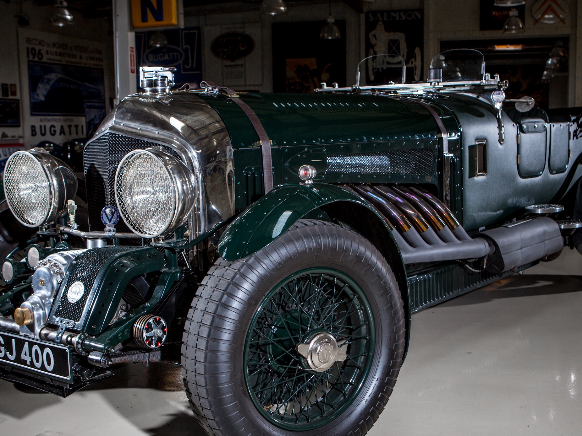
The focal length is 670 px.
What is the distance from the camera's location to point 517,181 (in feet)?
13.0

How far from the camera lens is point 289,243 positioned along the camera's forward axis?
2.04m

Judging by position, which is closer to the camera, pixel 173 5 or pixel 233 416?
pixel 233 416

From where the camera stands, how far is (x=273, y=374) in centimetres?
221

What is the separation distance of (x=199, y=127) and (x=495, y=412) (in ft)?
5.05

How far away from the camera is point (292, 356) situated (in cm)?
219

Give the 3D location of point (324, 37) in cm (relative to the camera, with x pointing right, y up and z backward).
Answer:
(78, 419, -1562)

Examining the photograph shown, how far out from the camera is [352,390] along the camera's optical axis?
7.41 ft

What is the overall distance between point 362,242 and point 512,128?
207cm

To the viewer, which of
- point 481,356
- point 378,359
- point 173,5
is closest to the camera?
point 378,359

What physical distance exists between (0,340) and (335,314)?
3.67 feet

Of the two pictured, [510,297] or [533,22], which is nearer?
[510,297]

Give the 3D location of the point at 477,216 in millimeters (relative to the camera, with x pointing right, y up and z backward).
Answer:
(1040, 7, -3703)

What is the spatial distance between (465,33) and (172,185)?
16.3 m

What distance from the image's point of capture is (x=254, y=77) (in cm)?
1921

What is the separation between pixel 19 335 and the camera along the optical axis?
7.15 feet

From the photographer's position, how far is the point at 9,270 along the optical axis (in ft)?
8.55

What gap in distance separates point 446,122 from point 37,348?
2289 millimetres

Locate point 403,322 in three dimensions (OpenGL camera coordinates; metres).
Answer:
(0.40, -0.37, -2.34)

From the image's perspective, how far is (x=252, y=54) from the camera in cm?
1907

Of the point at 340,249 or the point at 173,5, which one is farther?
the point at 173,5

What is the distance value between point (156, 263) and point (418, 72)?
1559 centimetres

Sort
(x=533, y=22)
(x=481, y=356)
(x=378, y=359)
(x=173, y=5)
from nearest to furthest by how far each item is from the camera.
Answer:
1. (x=378, y=359)
2. (x=481, y=356)
3. (x=173, y=5)
4. (x=533, y=22)
